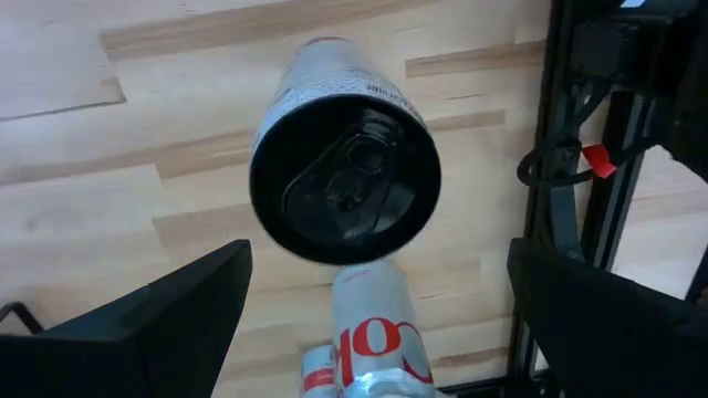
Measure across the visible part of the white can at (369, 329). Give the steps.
Actual size ≈ 6.0 cm
Edges: (335, 331), (416, 328)
Size in the image = √((416 - 335)² + (331 - 328)²) = 81 px
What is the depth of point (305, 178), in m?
0.114
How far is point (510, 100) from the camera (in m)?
0.261
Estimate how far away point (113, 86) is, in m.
0.235
